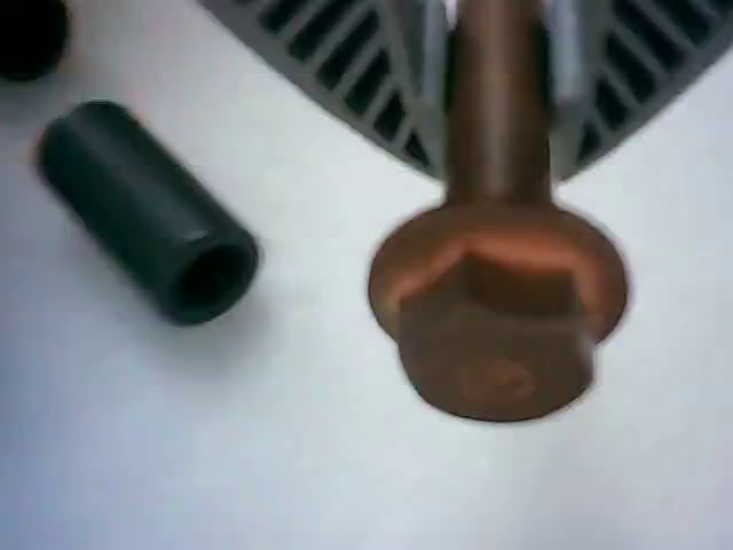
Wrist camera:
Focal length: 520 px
Input: Now find how far the bolt near (498, 311) is from point (621, 67).
Output: The straight-line distance between point (621, 67) and the bolt near (498, 311) is 0.043 m.
Input: the depth at the bolt near (498, 311)?
Output: The distance from the camera to the bolt near (498, 311) is 0.061 m.
Input: For this image, is point (621, 67) less than 0.1 m away from the camera?
Output: Yes
Input: Could you tell me how far apart point (369, 124) and point (641, 65) really are?
Output: Point (641, 65) lies at a distance from point (369, 124) of about 0.040 m.
Input: Is point (426, 95) in excess of 0.2 m from the lens?
Output: No
Input: Tell me the distance between the camera and point (467, 167).
Output: The image puts point (467, 167) at a depth of 0.078 m.
Input: How far from the camera would you say point (641, 65) is?
Output: Point (641, 65) lies at roughly 0.074 m from the camera.
